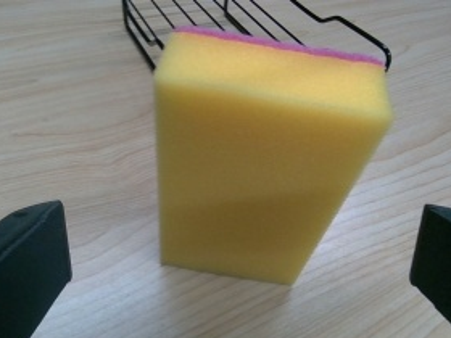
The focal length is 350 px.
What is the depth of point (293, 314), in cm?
17.1
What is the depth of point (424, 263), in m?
0.09
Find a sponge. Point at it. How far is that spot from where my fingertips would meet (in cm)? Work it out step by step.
Where the fingertips would meet: pixel (236, 213), depth ~ 11.2 cm
Sponge: pixel (274, 110), depth ~ 10.1 cm
Ahead = object depth - fingertip depth = 10.1 - 11.2 = -1.1 cm
Right of the fingertips ~ 1.0 cm
Down from the fingertips ~ -3.0 cm
Straight-line distance = sqrt(ahead**2 + right**2 + down**2) = sqrt((-1.1)**2 + 1.0**2 + (-3.0)**2) = 3.3 cm
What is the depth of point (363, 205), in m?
0.22
